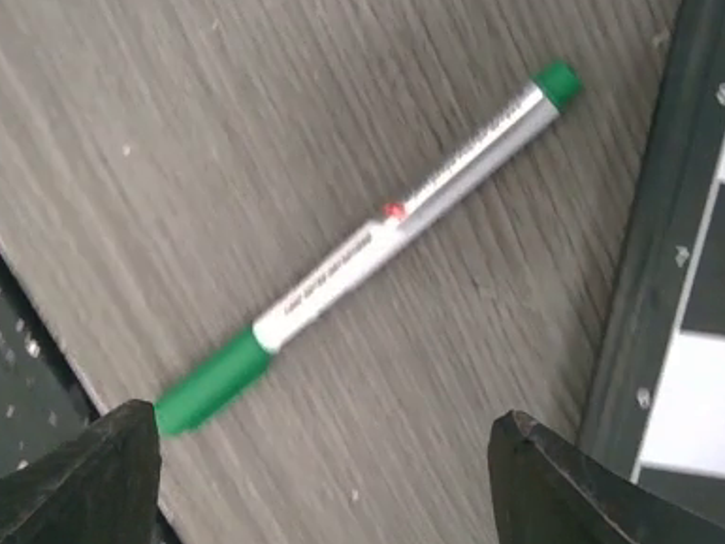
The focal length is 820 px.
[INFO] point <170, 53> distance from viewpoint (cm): 20.1
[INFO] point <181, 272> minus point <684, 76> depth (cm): 4.5
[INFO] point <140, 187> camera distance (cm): 21.2
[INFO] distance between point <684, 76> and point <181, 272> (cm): 13.0
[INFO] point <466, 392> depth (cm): 22.2
